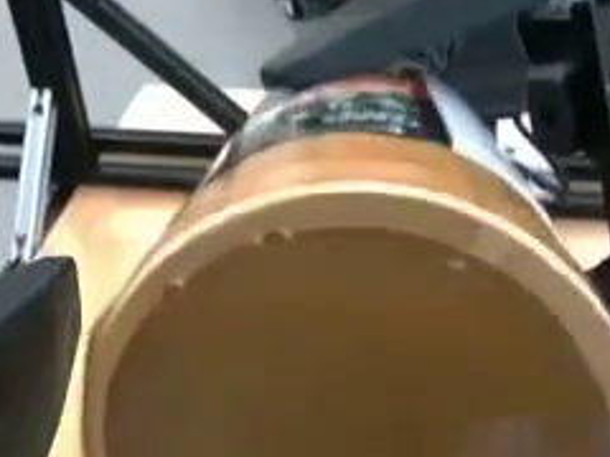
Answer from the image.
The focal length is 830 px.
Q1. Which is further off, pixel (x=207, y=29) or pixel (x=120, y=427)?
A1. Pixel (x=207, y=29).

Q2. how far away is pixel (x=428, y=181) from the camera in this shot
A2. 86 millimetres.

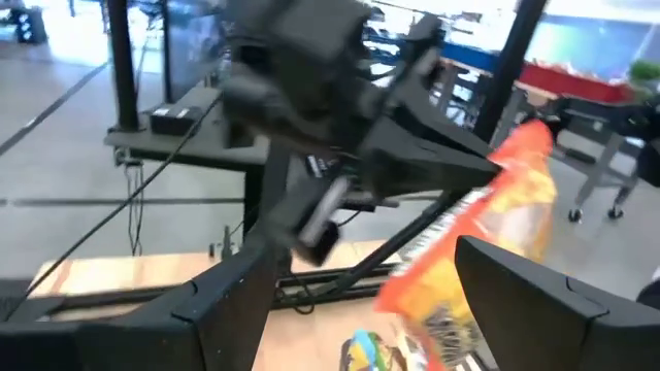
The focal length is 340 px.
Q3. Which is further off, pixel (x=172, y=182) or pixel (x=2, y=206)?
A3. Pixel (x=172, y=182).

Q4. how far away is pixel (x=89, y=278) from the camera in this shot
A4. 605 millimetres.

